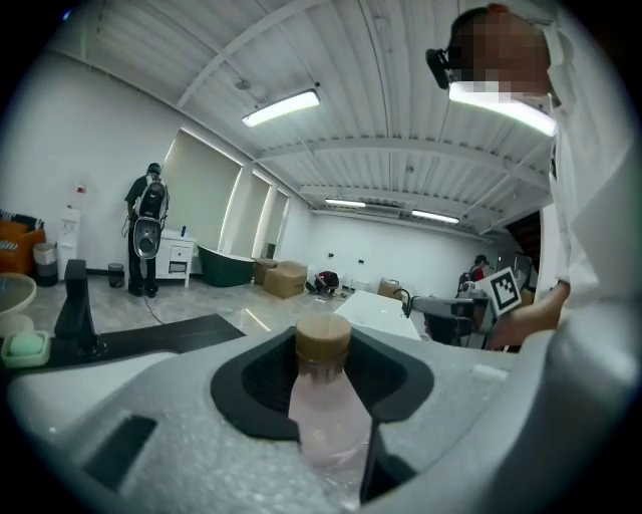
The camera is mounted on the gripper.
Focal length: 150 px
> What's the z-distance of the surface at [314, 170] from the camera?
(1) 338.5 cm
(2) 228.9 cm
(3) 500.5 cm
1
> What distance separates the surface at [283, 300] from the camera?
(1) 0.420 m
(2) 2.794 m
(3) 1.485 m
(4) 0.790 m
2
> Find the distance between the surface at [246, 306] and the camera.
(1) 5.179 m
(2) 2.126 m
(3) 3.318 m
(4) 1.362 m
2
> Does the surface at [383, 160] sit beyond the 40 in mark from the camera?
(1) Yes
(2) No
1
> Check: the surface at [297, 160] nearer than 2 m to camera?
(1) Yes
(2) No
2
